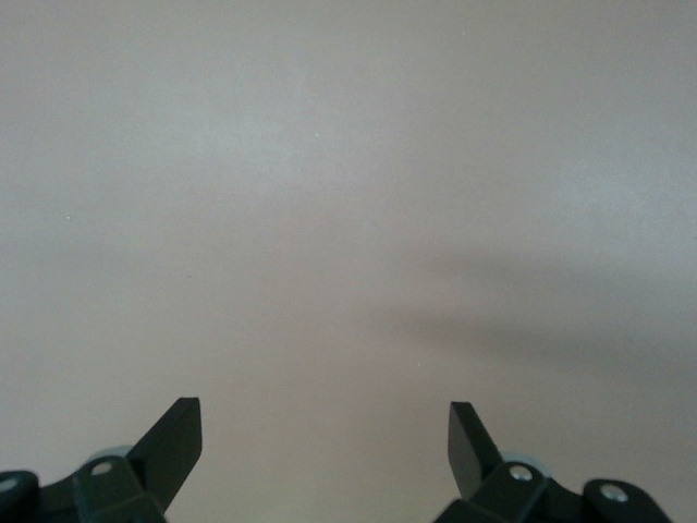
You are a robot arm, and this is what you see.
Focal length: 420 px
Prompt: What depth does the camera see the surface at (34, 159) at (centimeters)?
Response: 60.3 centimeters

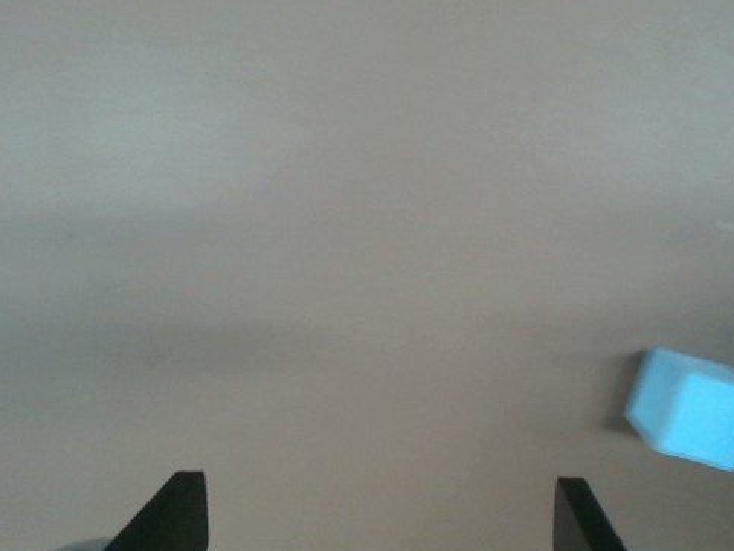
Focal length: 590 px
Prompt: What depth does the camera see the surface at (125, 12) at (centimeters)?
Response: 43.9 centimeters

